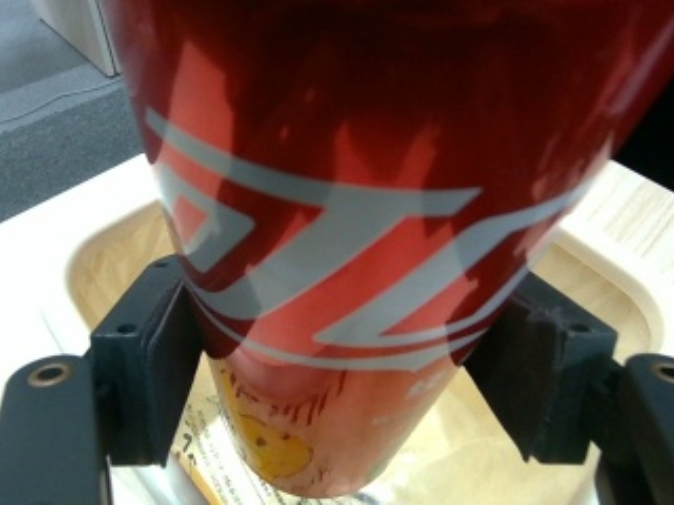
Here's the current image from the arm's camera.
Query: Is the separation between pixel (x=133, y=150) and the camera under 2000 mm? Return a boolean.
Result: true
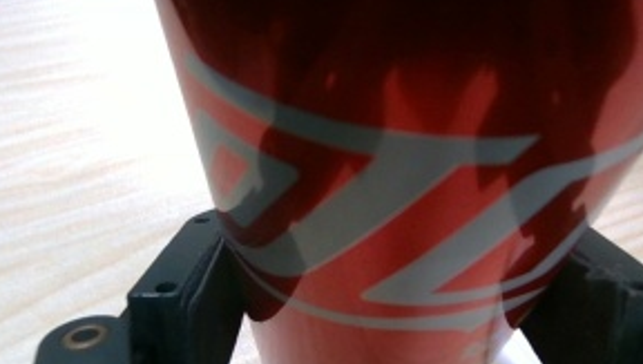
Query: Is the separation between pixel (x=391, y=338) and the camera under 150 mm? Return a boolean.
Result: true
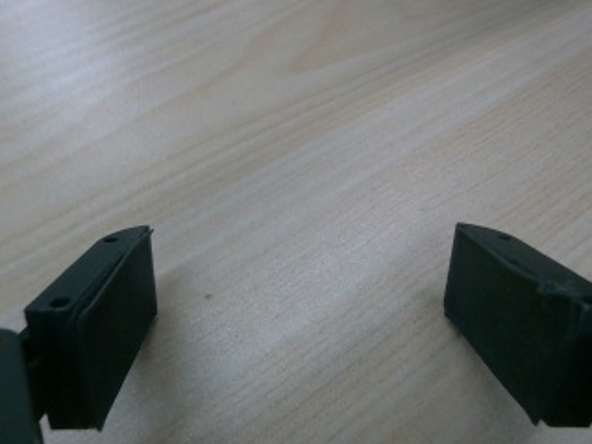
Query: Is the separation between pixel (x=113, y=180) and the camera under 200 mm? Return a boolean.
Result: true
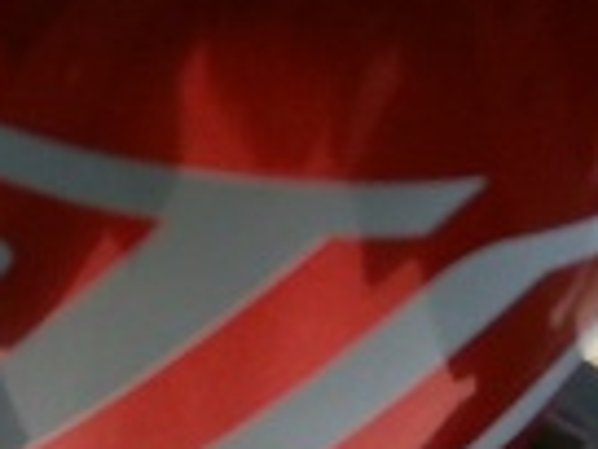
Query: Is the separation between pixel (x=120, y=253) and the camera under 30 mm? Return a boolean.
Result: false
